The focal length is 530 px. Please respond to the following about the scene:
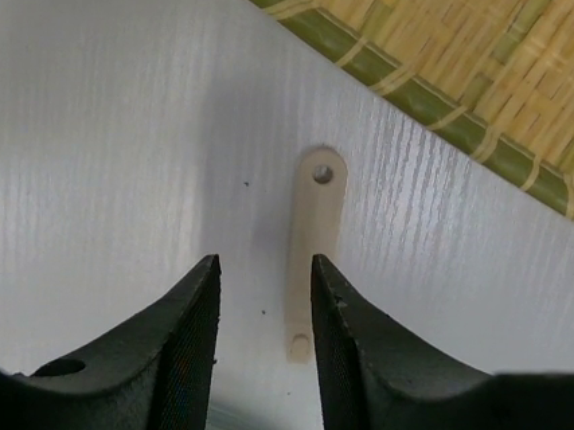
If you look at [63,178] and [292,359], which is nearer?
[63,178]

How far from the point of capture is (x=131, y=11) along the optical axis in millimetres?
146

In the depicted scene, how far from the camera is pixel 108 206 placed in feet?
0.54

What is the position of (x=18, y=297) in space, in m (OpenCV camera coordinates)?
(-0.090, 0.028, 0.174)

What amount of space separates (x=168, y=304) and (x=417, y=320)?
10.0cm

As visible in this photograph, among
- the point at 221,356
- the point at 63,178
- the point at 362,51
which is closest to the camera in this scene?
the point at 362,51

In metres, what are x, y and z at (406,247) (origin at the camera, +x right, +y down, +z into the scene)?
(0.038, 0.010, 0.169)

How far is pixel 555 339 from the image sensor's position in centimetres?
18.0

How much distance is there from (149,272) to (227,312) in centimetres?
2.9

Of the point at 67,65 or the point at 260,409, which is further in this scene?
the point at 260,409

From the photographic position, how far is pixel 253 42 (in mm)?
149

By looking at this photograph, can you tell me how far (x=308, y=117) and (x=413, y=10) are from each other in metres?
0.04

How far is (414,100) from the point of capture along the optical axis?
0.14 metres

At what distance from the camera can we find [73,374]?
0.225 ft

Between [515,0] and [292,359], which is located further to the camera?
[292,359]

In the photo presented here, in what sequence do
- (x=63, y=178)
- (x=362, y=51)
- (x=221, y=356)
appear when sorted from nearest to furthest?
1. (x=362, y=51)
2. (x=63, y=178)
3. (x=221, y=356)

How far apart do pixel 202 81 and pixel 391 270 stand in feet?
0.28

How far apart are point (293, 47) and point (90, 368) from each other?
0.353 feet

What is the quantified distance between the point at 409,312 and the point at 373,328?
8.7 cm

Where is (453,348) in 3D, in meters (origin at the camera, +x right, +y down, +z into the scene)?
(0.056, 0.045, 0.181)

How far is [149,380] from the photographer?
0.07 meters

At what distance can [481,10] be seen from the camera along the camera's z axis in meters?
0.14

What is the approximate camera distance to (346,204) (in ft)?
0.54
